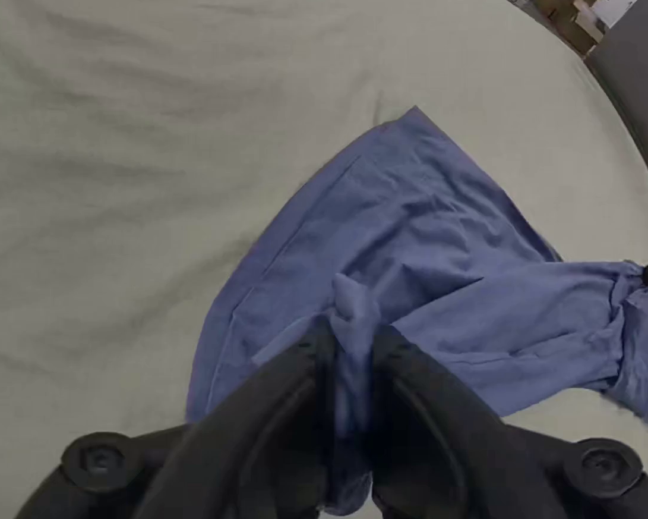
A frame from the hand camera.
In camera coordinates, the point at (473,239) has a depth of 11.1 inches.
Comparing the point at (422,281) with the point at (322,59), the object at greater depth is the point at (322,59).
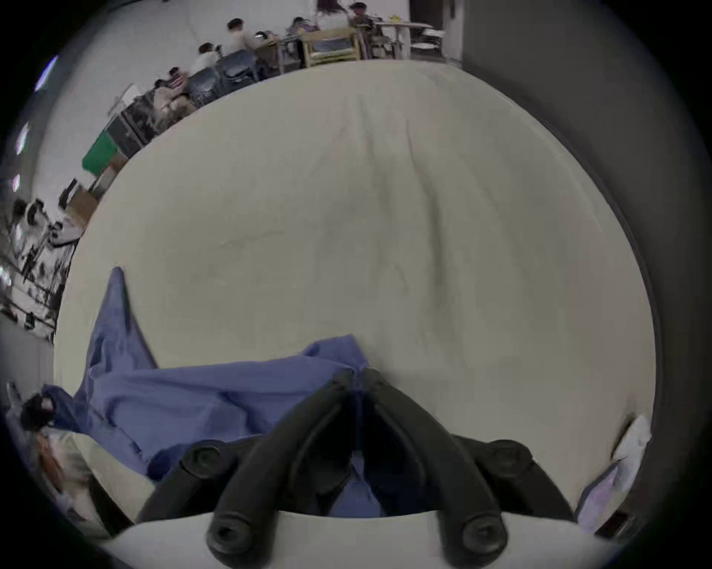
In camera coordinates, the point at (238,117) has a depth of 15.2 inches.
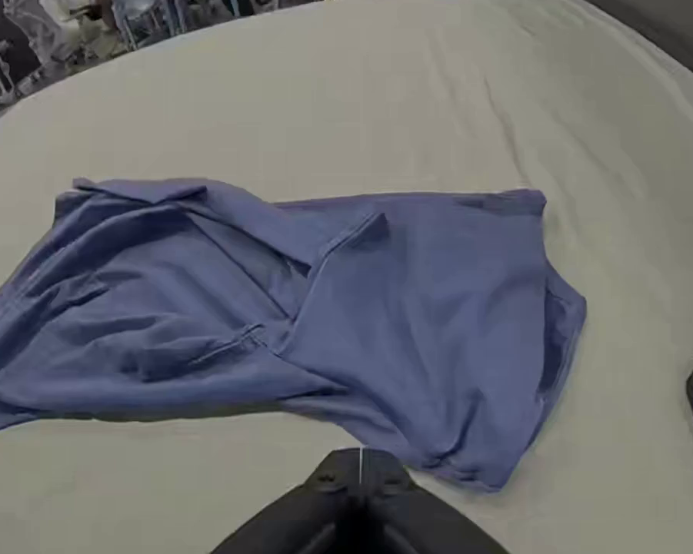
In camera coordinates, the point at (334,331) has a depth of 12.0 inches.
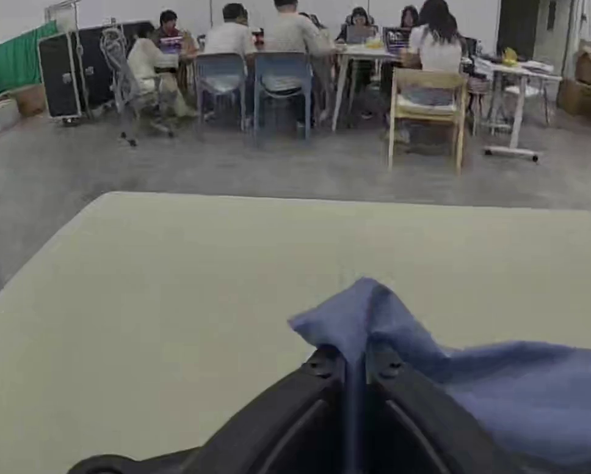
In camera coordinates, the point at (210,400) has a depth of 20.5 inches.
